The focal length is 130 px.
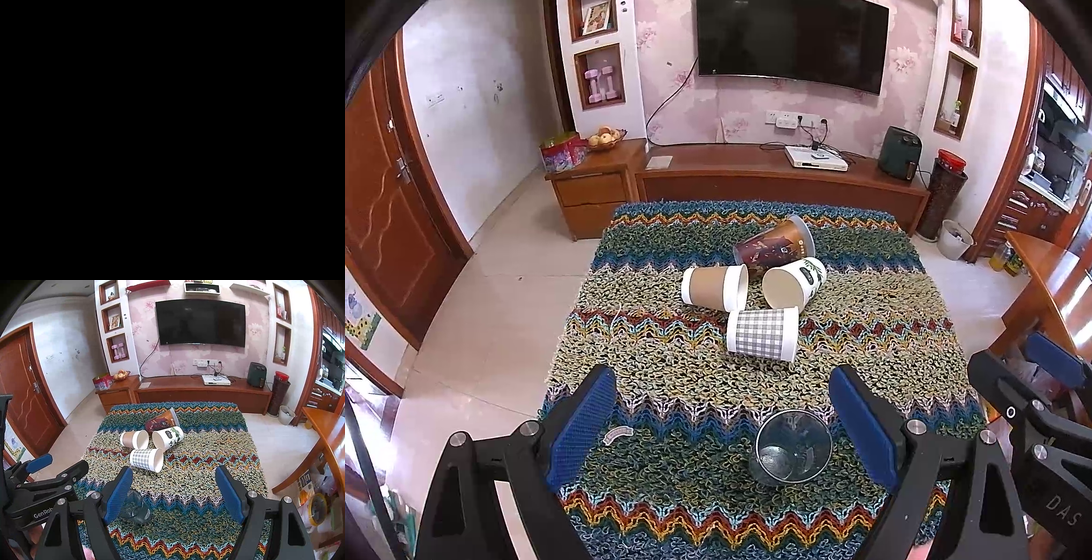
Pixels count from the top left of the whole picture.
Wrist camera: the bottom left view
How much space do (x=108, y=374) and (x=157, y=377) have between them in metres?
0.701

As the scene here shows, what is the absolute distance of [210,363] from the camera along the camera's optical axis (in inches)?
62.57

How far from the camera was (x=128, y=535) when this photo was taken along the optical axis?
0.254 m

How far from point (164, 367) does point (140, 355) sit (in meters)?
0.376

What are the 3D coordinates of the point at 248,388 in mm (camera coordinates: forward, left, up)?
(1429, -942, 554)

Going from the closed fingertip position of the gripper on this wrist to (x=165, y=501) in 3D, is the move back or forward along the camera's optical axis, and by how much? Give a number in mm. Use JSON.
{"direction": "forward", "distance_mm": 195}

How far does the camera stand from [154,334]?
1362 mm

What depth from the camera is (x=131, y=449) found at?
1.522 ft

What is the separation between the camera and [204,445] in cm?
45.2

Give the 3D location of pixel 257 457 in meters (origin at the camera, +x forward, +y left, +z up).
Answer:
(0.388, -0.285, -0.089)

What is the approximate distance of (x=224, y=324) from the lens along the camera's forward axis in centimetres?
115.2

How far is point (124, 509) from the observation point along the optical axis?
0.213m

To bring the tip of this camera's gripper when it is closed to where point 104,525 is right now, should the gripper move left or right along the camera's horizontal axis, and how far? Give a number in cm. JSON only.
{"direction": "left", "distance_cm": 3.9}

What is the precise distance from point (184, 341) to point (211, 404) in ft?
4.055

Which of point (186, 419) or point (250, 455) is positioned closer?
point (250, 455)

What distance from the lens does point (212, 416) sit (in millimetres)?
564

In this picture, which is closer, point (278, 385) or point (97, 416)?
point (278, 385)

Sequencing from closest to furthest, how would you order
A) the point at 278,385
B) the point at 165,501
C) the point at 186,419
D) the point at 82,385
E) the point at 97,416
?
1. the point at 165,501
2. the point at 186,419
3. the point at 278,385
4. the point at 97,416
5. the point at 82,385

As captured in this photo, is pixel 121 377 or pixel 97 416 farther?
pixel 97 416

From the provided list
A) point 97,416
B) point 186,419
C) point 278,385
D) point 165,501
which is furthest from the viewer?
point 97,416

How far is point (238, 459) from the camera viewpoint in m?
0.393

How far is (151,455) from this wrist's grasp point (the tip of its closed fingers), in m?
0.238

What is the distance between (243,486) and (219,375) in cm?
176.8

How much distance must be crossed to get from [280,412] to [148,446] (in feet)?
6.163

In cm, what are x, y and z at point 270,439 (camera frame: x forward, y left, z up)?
(127.4, -114.3, -9.3)

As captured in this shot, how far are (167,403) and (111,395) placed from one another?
3.687 feet

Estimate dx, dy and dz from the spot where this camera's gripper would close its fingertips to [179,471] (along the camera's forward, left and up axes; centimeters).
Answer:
(26.0, -1.6, -8.2)
